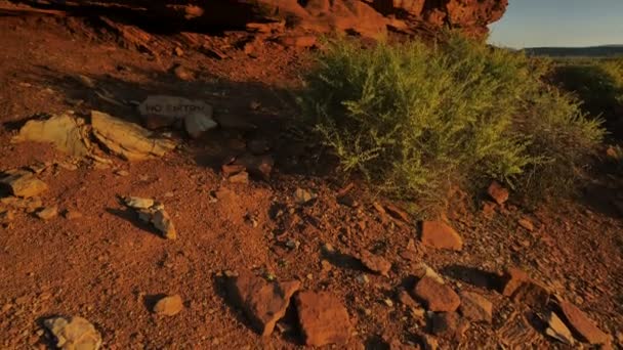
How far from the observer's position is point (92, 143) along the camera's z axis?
3.86m

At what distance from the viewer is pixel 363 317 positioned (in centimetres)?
286

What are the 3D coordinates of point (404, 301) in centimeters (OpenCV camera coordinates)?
(56, 76, 299)

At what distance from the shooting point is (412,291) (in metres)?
3.07

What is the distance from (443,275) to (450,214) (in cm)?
92

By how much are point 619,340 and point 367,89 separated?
2465 mm

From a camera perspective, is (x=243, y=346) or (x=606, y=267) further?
(x=606, y=267)

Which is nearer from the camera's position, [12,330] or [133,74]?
[12,330]

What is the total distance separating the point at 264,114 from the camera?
16.3 ft

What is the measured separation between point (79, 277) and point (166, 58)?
12.7 feet

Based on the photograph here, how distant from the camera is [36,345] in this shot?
90.5 inches

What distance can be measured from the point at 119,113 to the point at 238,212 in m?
1.71

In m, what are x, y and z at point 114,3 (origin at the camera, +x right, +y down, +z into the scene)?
(-2.38, -2.07, 5.98)

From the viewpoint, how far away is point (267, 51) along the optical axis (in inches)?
262

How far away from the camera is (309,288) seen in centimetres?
297

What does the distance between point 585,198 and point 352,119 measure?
8.20 feet

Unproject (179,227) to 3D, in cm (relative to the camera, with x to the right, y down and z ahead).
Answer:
(-86, 34, 324)

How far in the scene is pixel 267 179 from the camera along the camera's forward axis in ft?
12.9

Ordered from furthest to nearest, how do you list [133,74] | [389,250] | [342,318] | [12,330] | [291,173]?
1. [133,74]
2. [291,173]
3. [389,250]
4. [342,318]
5. [12,330]

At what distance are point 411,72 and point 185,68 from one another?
289cm

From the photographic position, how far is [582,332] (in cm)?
307

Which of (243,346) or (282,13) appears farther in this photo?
(282,13)

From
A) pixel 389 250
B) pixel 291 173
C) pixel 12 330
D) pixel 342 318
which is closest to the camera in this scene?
pixel 12 330
